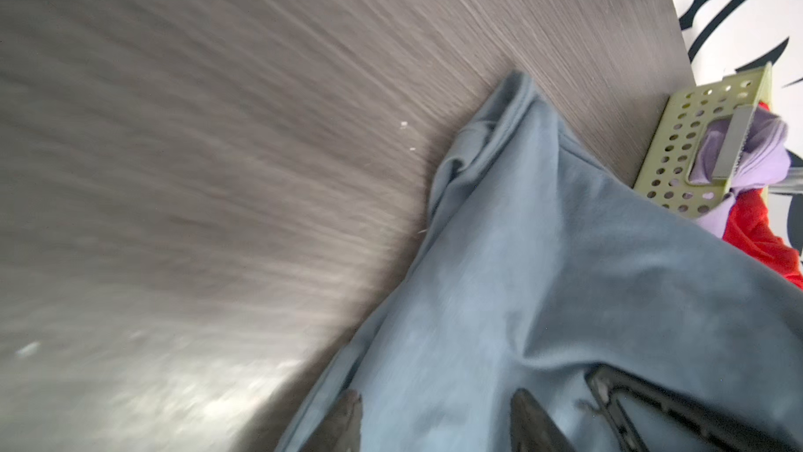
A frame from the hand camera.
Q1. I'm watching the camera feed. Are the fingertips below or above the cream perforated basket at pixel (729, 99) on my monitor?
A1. below

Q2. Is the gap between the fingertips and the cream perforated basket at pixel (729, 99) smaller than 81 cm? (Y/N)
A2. Y

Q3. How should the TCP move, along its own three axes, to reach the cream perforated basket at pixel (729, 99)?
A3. 32.3 cm right; 7.2 cm up; 28.0 cm forward

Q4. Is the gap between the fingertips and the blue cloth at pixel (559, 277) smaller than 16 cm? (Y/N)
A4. Y

